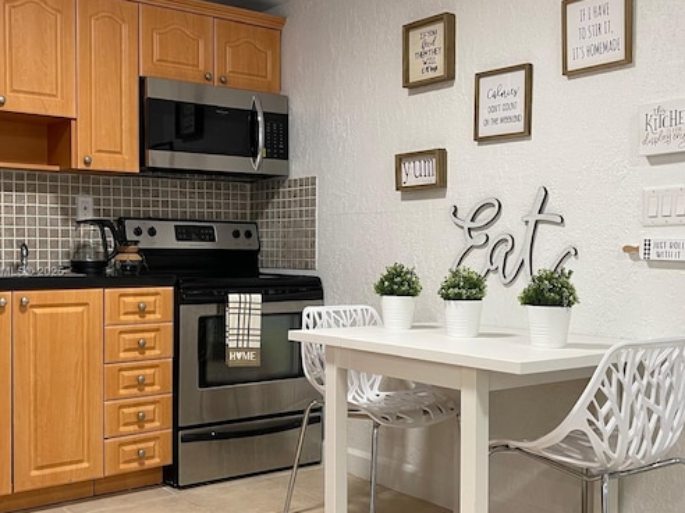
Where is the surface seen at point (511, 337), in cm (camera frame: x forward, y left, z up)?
(263, -54, -26)

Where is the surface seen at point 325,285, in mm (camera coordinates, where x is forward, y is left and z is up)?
(3890, 82, -138)

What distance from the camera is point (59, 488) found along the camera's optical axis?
3234 millimetres

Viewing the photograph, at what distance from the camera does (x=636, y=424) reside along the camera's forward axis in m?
2.07

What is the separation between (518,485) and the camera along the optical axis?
9.70ft

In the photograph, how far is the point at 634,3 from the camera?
2591 mm

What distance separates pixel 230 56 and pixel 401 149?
3.48ft

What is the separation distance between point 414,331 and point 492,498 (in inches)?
30.4

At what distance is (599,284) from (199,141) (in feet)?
6.40

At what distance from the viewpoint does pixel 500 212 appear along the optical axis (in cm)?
301

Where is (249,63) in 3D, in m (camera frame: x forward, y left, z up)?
(4.03, 0.45, 0.94)

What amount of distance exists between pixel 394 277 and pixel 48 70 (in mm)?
1712

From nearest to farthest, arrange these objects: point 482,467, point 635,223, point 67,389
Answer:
point 482,467, point 635,223, point 67,389

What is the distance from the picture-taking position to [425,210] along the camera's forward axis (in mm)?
3329

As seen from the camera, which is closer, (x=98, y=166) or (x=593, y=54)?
(x=593, y=54)

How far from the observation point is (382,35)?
3561mm

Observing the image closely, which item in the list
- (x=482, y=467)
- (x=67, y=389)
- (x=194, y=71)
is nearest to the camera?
(x=482, y=467)

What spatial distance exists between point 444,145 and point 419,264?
0.49m

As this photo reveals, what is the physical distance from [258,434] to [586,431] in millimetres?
1937

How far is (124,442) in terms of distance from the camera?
3332 mm

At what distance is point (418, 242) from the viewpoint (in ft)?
11.0

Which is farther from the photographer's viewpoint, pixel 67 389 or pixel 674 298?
pixel 67 389

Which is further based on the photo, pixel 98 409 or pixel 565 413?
pixel 98 409
